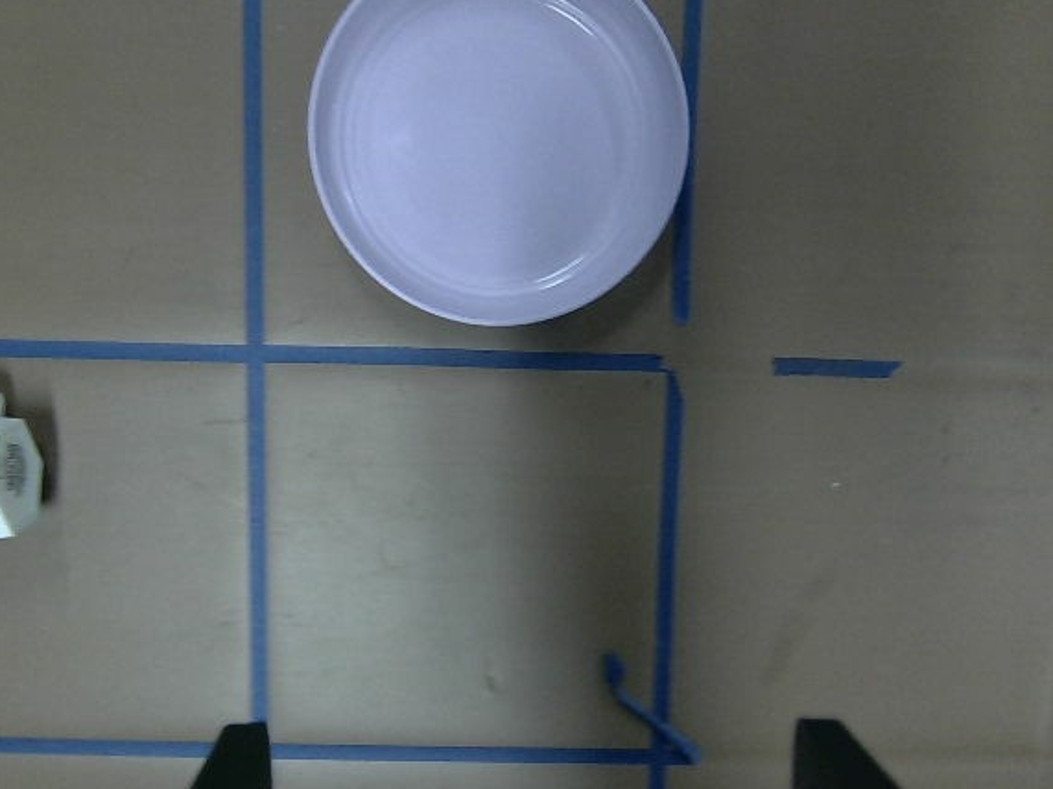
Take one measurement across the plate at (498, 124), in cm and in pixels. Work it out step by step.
Physical size ≈ 19.9 cm
Edges: (310, 152), (686, 152)
Apparent size = 686 − 310 = 376 px
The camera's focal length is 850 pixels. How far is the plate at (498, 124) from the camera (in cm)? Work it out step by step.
Distance from the camera = focal length × physical size / apparent size = 850 × 19.9 / 376 = 45.0 cm
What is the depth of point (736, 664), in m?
0.513
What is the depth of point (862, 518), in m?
0.503
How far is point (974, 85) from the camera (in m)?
0.473
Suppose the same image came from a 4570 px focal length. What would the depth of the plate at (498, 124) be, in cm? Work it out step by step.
Distance from the camera = focal length × physical size / apparent size = 4570 × 19.9 / 376 = 241.9 cm
